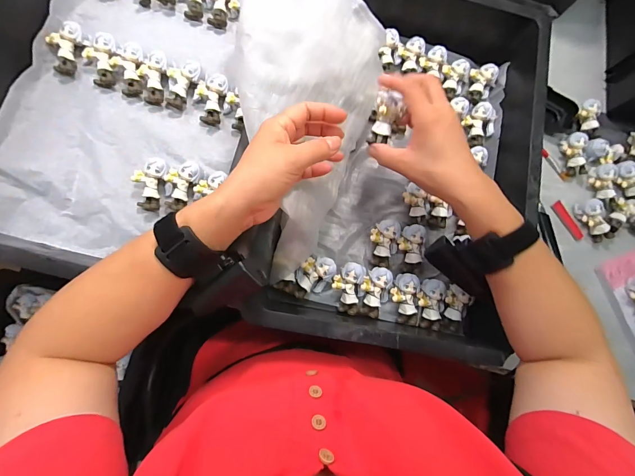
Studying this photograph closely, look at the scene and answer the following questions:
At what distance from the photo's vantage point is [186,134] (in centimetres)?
40.5

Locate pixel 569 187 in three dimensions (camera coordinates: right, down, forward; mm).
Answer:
(373, -74, 469)

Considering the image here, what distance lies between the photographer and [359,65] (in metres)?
0.363

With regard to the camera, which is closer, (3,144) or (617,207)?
(3,144)

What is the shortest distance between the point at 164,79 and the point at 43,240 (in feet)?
0.793

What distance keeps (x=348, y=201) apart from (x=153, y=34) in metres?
0.334

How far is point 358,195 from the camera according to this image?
43.4cm

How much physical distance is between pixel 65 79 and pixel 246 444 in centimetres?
46.6

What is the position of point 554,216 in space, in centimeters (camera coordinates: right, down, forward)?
(34.2, -3.0, 45.8)

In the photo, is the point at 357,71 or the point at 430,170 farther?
the point at 357,71

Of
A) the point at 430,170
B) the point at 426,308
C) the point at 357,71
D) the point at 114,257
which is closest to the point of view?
the point at 114,257

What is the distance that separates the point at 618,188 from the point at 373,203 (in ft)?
1.178

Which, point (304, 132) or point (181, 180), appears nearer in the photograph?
point (304, 132)

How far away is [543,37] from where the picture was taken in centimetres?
40.1

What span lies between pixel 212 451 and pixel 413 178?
11.03 inches

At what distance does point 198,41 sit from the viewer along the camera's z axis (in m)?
0.423

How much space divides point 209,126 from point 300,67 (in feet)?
0.522

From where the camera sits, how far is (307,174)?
12.79 inches

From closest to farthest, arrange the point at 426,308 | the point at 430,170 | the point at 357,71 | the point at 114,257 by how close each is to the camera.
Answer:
the point at 114,257
the point at 430,170
the point at 357,71
the point at 426,308

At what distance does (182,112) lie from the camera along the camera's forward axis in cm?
41.2

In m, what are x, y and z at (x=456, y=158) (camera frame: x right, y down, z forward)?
(0.130, -0.075, 0.297)

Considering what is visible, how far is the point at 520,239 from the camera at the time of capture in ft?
0.978

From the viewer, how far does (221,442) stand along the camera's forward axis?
219mm
